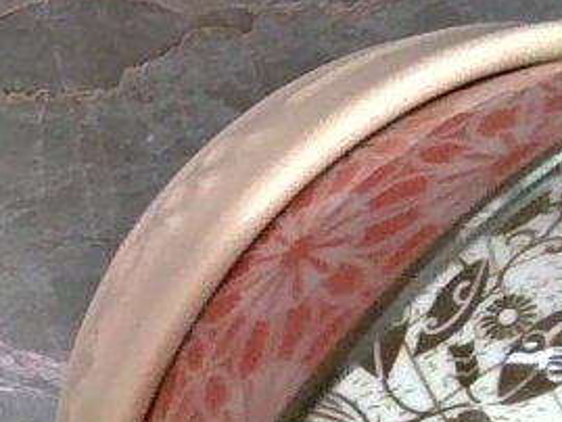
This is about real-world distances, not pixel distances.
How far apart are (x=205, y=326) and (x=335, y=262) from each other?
0.64 inches

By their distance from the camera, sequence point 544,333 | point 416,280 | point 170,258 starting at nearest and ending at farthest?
point 416,280 < point 170,258 < point 544,333

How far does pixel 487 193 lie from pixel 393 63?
0.03 metres

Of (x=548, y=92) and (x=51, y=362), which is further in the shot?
(x=51, y=362)

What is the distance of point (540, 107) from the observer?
78 mm

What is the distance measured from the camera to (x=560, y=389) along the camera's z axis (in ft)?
0.45

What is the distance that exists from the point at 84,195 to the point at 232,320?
0.07 m

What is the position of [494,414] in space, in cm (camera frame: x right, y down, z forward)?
(3.3, 3.2, 13.6)

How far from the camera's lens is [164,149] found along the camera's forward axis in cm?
14.6

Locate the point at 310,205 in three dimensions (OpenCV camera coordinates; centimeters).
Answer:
(0.3, -0.1, 8.5)

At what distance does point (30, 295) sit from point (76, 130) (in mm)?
32

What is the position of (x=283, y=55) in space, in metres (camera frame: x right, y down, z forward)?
(0.000, -0.028, 0.148)

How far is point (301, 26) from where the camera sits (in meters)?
0.15

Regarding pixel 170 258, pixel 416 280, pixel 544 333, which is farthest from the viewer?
pixel 544 333

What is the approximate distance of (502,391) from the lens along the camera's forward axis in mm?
136

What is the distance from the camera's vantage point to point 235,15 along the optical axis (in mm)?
144

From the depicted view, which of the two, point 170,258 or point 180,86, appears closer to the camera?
point 170,258

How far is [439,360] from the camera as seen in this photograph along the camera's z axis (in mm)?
131

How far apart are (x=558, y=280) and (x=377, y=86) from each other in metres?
0.06

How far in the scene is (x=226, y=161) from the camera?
0.309 feet

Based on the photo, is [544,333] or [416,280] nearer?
[416,280]

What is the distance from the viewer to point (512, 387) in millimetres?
136
